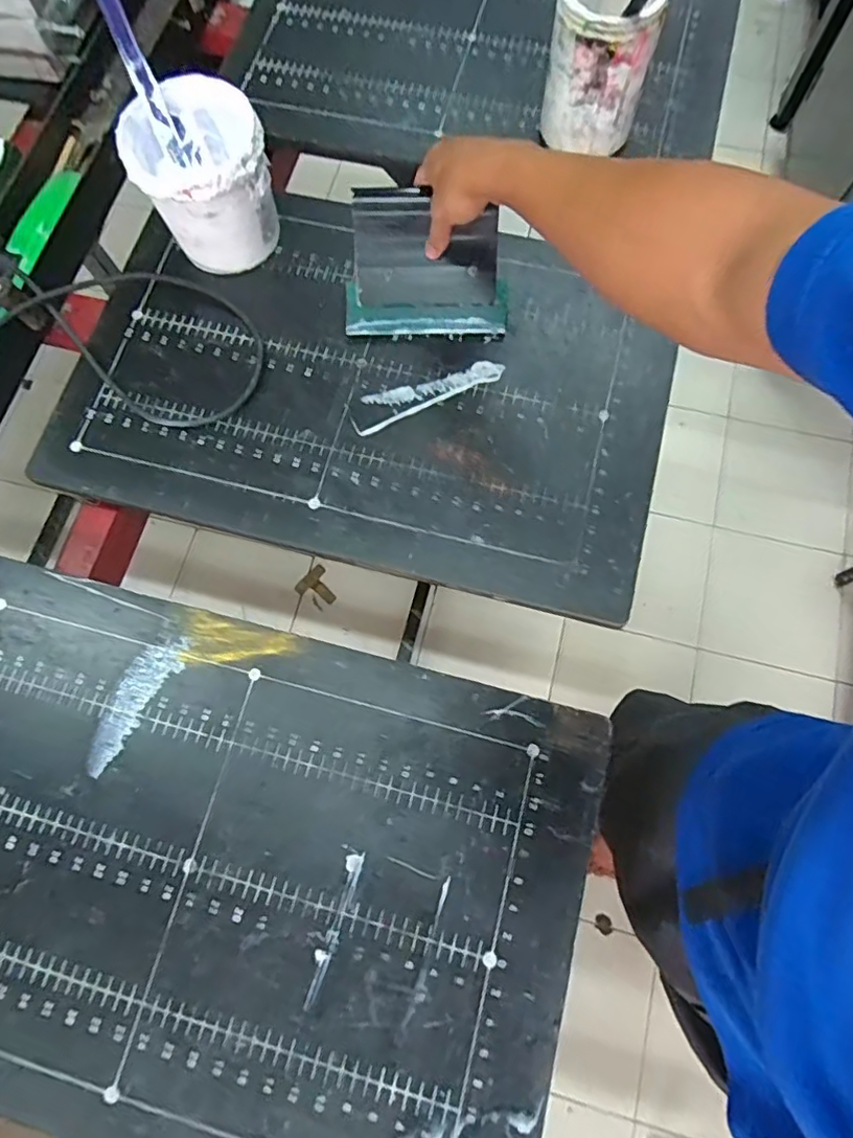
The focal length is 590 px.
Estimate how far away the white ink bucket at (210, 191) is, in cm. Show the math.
Edges: (159, 83), (265, 261)
Actual span ~ 20.8 cm
Span in the image = sqrt((265 - 159)**2 + (261 - 83)**2) = 207 px
Distance = focal length * actual span / span in the image = 590 * 20.8 / 207 = 59.3 cm
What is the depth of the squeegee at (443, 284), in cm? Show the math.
Edges: (346, 295), (505, 295)
Actual span ~ 16.0 cm
Span in the image = 505 - 346 = 159 px
Distance = focal length * actual span / span in the image = 590 * 16.0 / 159 = 59.4 cm
